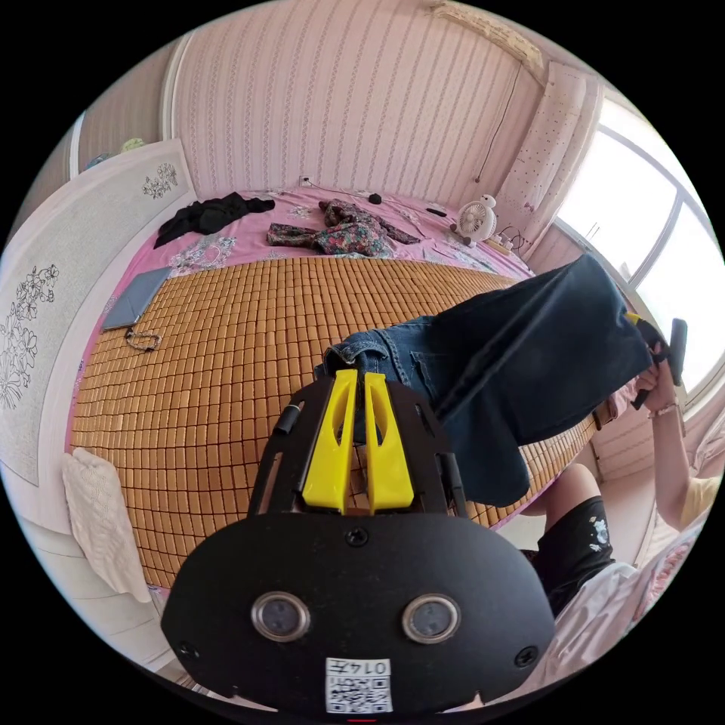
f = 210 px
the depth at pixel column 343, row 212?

Approx. 75.5cm.

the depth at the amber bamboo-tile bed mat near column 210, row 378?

Approx. 39.1cm.

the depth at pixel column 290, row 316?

Approx. 51.2cm.

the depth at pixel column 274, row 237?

Approx. 69.9cm.

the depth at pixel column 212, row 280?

Approx. 55.0cm.

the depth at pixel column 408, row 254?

Approx. 81.5cm.

